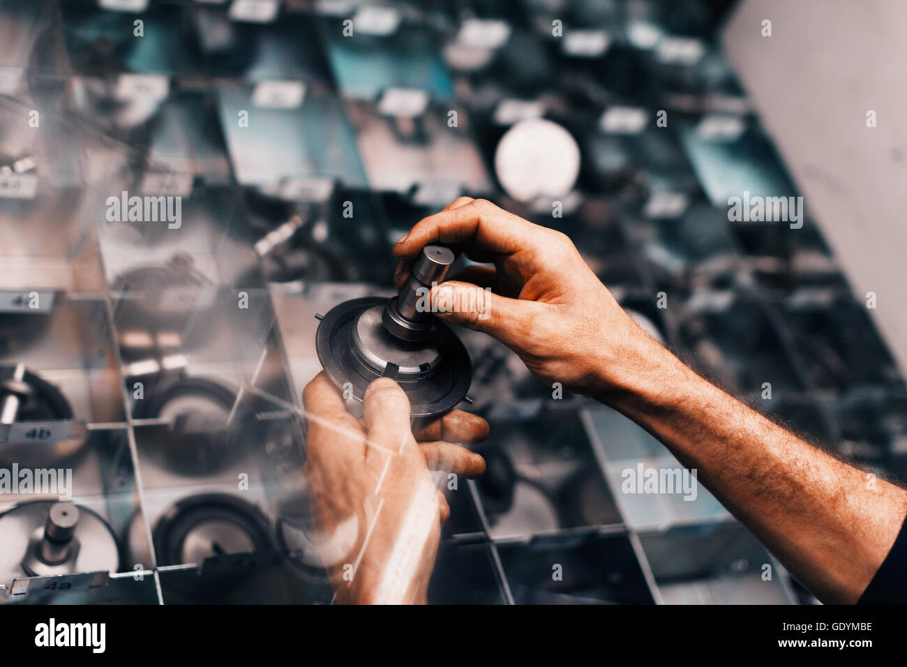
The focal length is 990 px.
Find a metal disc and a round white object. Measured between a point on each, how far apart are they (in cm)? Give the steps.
Metal disc: at (362, 373), depth ≈ 49.8 cm
Round white object: at (537, 160), depth ≈ 93.5 cm
Offset across the image ≈ 22.3 cm
Depth offset = 93.5 - 49.8 = 43.7 cm
Straight-line distance = sqrt(offset across the image^2 + depth offset^2) = sqrt(22.3^2 + 43.7^2) = 49.1 cm
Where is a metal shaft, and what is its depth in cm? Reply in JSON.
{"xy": [416, 295], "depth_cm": 49.5}
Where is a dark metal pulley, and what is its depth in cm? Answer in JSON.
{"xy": [398, 343], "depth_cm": 50.6}
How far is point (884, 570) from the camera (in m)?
0.543
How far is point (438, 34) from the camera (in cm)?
99.8
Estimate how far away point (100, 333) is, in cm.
57.2
